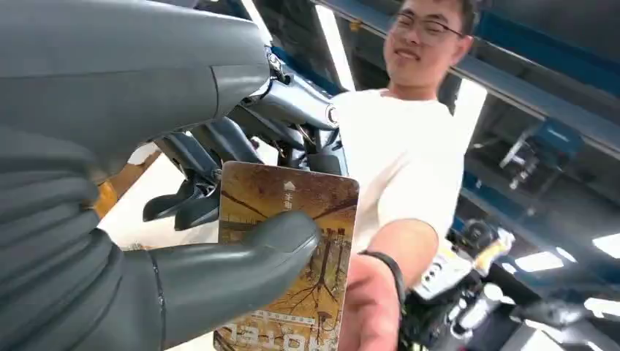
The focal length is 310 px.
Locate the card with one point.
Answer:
[326, 267]

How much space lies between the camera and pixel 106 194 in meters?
0.519

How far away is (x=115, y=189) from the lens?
1.730 ft
